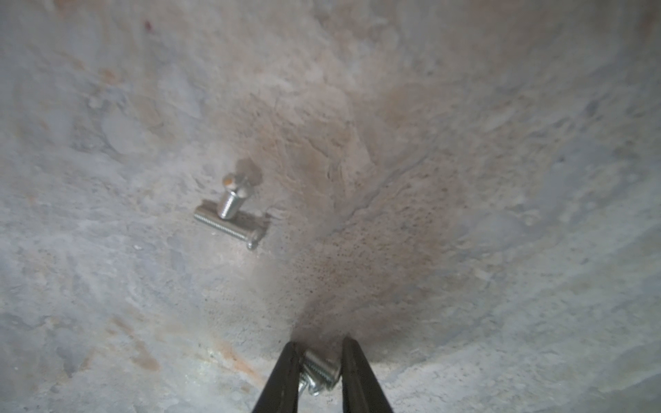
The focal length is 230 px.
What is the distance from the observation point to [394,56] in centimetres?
6.0

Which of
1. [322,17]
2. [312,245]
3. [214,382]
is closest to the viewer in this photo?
[322,17]

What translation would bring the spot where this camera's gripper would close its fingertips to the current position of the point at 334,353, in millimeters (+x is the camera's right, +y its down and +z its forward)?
(5, 2, 2)

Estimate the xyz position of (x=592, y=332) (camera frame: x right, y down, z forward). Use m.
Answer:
(0.102, 0.040, 0.086)

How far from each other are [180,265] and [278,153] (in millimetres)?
55

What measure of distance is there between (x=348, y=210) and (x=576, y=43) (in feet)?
0.224

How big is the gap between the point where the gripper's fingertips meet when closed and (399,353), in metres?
0.032

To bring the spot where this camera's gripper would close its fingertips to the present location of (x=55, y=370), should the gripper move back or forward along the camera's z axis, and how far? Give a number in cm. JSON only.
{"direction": "forward", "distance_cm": 1.8}

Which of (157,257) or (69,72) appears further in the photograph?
(157,257)

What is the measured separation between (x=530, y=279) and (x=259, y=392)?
0.120 meters

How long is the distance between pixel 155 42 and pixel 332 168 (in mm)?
57

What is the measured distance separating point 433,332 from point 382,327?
0.78 inches

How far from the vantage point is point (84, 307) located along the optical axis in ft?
0.319

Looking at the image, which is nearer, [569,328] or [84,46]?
[84,46]

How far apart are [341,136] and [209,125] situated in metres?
0.039

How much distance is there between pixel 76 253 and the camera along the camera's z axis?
8.8 centimetres

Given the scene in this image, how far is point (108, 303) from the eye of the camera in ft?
0.314

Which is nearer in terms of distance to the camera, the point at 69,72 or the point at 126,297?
the point at 69,72

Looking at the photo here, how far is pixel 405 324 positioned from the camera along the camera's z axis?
90 millimetres

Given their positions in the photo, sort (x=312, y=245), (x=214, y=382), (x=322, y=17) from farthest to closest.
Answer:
(x=214, y=382), (x=312, y=245), (x=322, y=17)

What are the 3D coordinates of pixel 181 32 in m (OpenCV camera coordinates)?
(-0.036, -0.046, 0.061)

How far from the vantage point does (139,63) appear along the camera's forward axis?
0.064 m

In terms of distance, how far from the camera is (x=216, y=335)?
0.098 meters

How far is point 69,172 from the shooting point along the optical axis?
0.251ft

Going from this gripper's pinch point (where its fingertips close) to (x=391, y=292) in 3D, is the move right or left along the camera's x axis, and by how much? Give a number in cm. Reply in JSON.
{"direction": "right", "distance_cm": 2.5}

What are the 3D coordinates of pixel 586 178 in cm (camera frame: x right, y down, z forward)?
(7.8, -1.1, 6.8)

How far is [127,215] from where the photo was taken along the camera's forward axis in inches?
3.18
